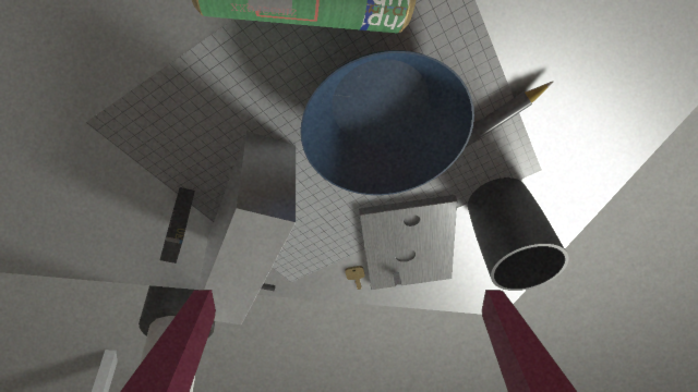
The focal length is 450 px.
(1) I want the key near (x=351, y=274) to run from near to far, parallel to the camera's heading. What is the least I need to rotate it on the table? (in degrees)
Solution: 5
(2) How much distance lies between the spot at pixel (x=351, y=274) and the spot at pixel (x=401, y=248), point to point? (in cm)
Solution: 7.7
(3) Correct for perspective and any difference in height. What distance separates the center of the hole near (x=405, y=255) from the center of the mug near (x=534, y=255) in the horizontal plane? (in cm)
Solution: 11.8
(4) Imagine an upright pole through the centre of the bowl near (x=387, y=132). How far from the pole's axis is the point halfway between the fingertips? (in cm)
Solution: 11.4
